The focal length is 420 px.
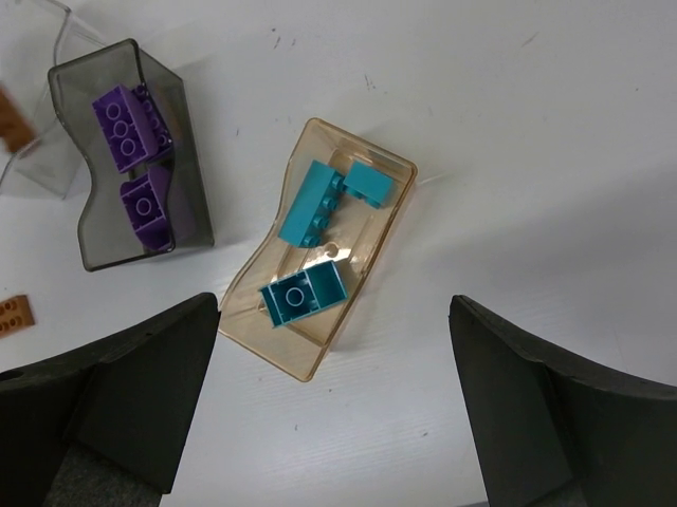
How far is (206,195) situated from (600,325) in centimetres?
32.3

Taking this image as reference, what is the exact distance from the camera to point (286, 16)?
1.118 ft

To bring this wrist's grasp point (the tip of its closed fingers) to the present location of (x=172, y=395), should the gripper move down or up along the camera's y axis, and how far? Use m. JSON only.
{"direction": "down", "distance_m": 0.021}

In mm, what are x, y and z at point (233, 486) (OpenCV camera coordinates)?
(-99, 204, 355)

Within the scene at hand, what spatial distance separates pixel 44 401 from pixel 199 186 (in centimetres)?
30.3

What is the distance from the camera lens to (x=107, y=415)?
83 mm

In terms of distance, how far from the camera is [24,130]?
39.4 cm

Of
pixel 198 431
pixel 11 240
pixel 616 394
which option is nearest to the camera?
pixel 616 394

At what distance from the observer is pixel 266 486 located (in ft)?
1.145

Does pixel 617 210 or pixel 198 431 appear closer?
pixel 617 210

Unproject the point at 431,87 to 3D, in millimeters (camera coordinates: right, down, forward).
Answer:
(64, -126, 317)

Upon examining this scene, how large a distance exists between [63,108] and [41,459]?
335 millimetres

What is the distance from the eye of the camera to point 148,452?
0.327 ft

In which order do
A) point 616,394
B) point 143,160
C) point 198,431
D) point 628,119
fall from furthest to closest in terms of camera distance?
point 198,431 > point 143,160 > point 628,119 > point 616,394

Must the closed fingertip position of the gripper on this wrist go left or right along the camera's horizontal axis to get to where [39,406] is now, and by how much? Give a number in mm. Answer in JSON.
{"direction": "left", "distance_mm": 43}

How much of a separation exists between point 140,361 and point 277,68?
305 millimetres

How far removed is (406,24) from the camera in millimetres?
321

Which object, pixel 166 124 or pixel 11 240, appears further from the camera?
pixel 11 240

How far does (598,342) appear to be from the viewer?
0.968 ft

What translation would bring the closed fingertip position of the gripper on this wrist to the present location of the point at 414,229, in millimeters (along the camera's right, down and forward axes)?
(57, -35, 172)

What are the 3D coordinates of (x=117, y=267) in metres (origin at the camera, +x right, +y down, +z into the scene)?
(-0.211, 0.016, 0.377)

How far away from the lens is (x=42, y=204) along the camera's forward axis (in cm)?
39.3

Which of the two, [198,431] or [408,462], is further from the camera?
[198,431]

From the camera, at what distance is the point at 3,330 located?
39.2 centimetres

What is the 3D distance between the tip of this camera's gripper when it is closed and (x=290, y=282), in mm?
156

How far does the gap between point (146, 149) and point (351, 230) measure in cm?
17.0

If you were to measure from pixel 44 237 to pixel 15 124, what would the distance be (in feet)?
0.373
